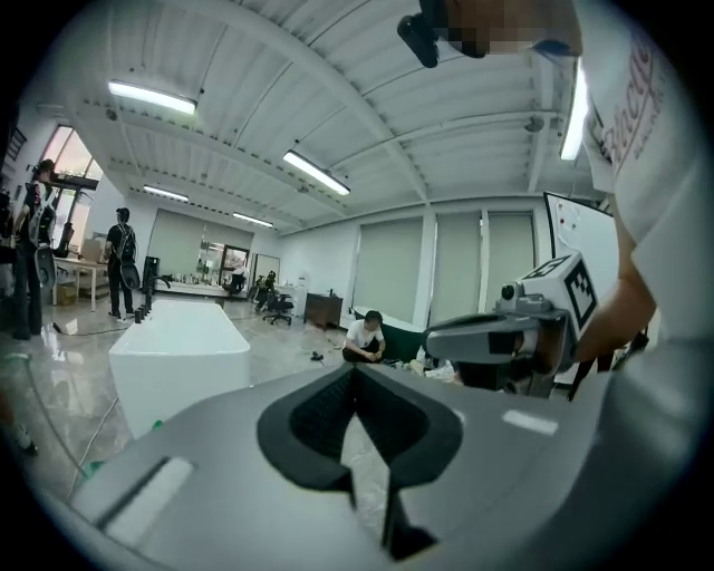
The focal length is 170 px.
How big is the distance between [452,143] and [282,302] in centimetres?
406.4

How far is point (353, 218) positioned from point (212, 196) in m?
3.52

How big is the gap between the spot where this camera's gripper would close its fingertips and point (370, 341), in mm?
2296

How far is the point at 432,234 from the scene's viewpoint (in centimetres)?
276.8

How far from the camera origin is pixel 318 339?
2.93m

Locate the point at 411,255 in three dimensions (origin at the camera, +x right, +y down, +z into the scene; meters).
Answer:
(1.060, -0.588, 3.124)

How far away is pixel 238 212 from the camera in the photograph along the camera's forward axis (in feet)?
12.42

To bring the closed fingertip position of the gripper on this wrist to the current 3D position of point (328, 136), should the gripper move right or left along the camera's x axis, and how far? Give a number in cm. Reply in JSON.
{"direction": "left", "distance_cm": 36.2}

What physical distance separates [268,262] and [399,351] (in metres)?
4.79

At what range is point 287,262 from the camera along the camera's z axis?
5.48m

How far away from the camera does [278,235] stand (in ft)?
16.78

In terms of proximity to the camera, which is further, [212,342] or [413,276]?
[413,276]

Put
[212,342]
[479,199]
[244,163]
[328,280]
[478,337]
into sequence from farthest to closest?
[328,280] → [479,199] → [244,163] → [212,342] → [478,337]

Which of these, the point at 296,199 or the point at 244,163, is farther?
the point at 296,199

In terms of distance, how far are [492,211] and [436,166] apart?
1.20 meters

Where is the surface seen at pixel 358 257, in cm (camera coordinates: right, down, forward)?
(6.3, -68.8, 388.8)

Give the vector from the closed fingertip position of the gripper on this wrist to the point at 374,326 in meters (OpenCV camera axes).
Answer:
(0.222, 0.447, 1.960)

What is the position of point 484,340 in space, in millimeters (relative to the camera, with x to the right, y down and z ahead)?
(108, 46, 118)

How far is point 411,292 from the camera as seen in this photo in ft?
10.05

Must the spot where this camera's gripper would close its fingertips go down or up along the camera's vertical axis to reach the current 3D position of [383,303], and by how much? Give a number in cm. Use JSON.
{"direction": "down", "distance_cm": 30.6}

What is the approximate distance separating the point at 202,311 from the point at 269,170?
2424 mm

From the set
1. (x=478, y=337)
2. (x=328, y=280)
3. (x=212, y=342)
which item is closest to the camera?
(x=478, y=337)

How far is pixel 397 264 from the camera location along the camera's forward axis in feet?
10.77

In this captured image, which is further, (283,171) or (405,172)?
(283,171)

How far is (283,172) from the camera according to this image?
8.241ft

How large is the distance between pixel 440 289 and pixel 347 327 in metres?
2.12

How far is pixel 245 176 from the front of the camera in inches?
104.23
